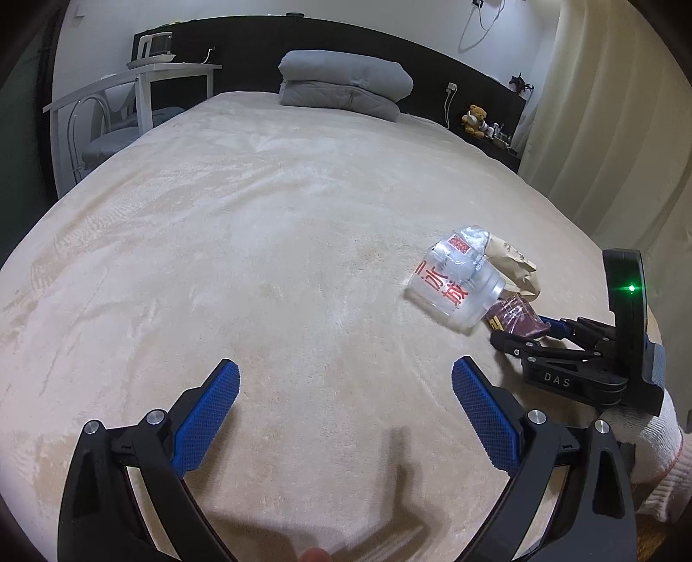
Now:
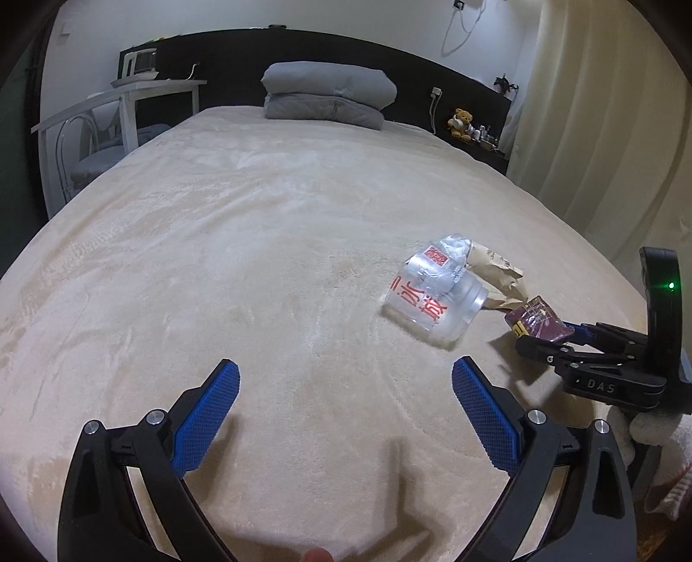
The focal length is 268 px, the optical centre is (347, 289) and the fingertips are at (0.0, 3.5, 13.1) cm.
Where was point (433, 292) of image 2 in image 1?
[456, 278]
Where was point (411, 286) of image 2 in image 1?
[436, 271]
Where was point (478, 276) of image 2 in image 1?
[495, 267]
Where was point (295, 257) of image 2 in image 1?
[321, 238]
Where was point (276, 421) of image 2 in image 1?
[307, 394]
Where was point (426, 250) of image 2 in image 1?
[450, 238]
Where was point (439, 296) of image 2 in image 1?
[461, 282]
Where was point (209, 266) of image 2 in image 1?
[235, 242]
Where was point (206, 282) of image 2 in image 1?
[233, 257]
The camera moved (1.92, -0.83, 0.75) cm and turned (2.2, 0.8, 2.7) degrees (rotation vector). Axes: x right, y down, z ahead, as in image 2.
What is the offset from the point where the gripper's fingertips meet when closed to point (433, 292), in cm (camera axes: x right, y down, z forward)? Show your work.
Match in image 1: (456, 278)
Lens distortion: too large to triangulate
Estimated depth: about 20.9 cm
Right of the camera: about 6.9 cm
Down from the camera: about 0.3 cm
From the fingertips = (right, down, depth) - fingertips = (6.9, 0.3, 20.9) - (0.0, 3.5, 13.1) = (6.9, -3.2, 7.8) cm
Between the fingers? no
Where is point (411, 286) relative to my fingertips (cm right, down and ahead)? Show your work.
Match in image 1: (436, 271)
Lens distortion: too large to triangulate
Estimated depth: about 21.5 cm
Right of the camera: about 5.3 cm
Down from the camera: about -0.2 cm
From the fingertips = (right, down, depth) - fingertips = (5.3, -0.2, 21.5) - (0.0, 3.5, 13.1) = (5.3, -3.7, 8.4) cm
Between the fingers? no
